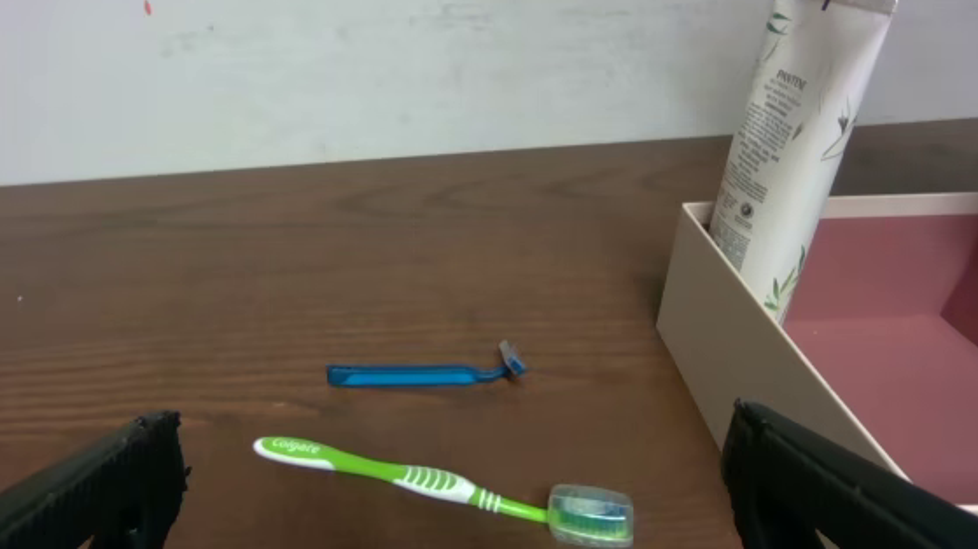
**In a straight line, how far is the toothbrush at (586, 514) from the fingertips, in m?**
Roughly 0.187 m

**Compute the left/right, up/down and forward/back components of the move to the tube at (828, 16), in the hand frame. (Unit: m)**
0.162 m to the right, then 0.051 m up, then 0.180 m forward

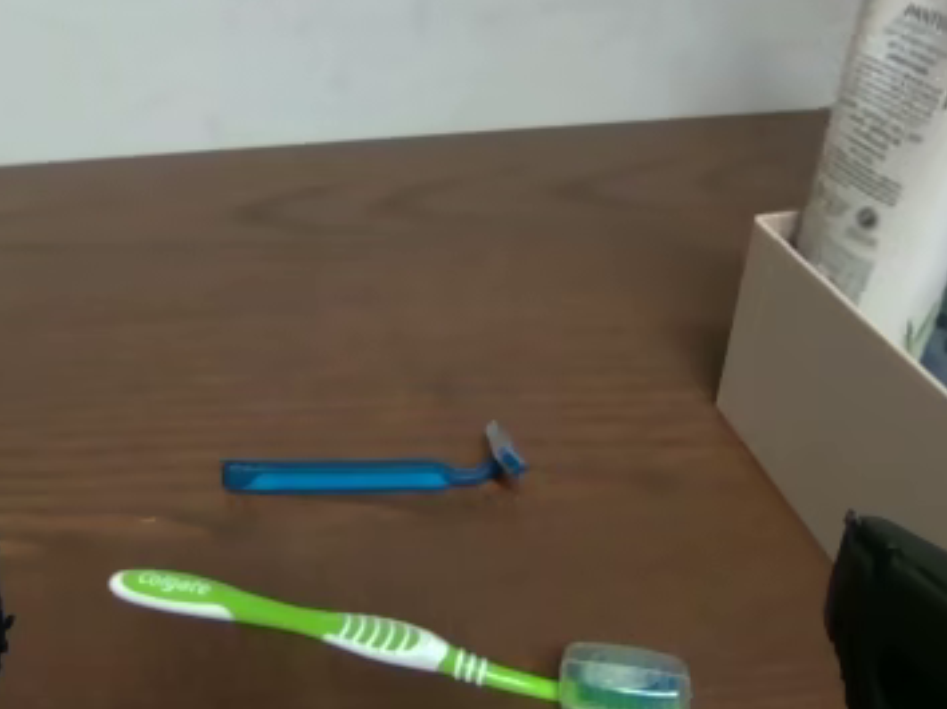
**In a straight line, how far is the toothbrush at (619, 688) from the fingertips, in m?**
Roughly 0.187 m

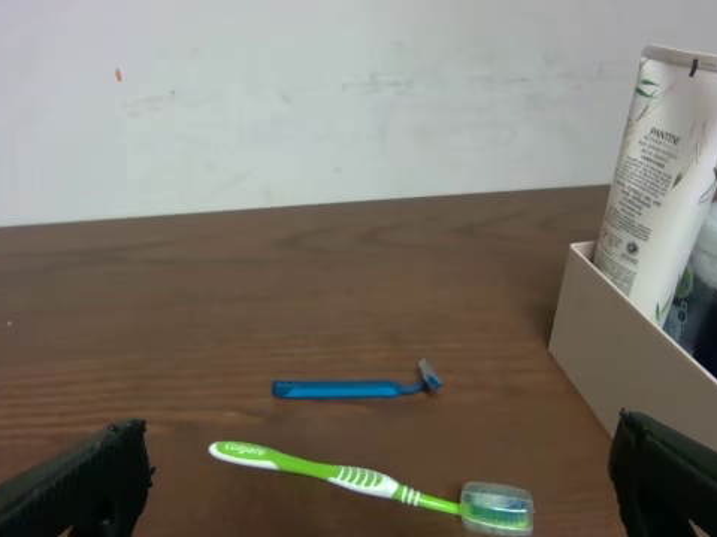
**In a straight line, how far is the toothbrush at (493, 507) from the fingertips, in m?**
Roughly 0.187 m

